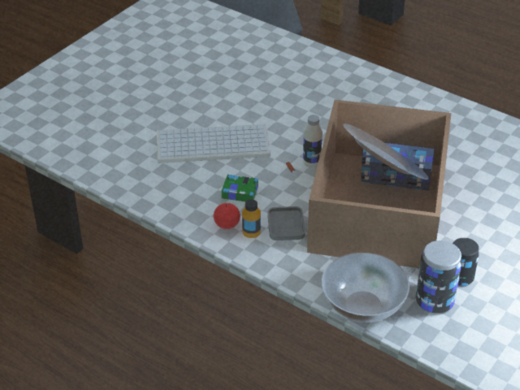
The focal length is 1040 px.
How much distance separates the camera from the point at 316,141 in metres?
2.70

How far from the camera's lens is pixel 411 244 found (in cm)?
242.4

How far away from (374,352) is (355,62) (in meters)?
1.00

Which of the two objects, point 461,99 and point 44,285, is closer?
point 461,99

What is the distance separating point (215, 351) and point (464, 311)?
4.292ft

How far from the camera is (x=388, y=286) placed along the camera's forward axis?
2.39m

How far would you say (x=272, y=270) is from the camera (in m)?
2.46

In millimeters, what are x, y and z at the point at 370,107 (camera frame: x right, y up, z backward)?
(282, 224, -2674)

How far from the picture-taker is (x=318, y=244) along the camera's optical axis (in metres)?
2.48

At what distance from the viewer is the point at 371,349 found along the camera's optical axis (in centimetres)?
349.5

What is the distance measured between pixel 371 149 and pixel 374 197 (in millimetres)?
189

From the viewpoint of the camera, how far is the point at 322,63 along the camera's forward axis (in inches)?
122.81

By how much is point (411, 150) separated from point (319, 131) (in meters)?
0.24

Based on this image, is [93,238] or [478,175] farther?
[93,238]

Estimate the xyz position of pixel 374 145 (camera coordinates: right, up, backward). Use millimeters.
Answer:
(283, 124, -2585)

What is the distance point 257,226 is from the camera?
2.53m

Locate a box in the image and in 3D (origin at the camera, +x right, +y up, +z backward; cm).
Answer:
(393, 177), at (34.0, 4.5, -265.7)

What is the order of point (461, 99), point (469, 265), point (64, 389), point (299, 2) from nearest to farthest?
point (469, 265) < point (461, 99) < point (64, 389) < point (299, 2)

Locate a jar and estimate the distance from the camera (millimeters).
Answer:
(467, 259), 2368 millimeters
